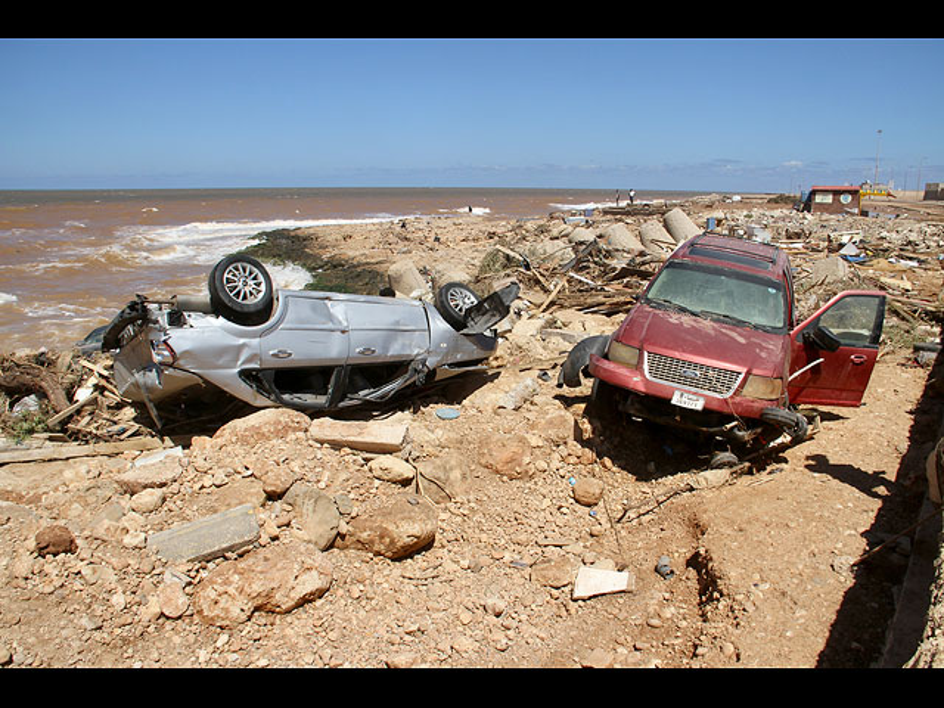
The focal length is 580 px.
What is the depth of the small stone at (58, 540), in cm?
405.9
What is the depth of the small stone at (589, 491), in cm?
579.7
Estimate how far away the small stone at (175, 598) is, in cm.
394.5
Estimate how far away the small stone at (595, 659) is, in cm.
384.3
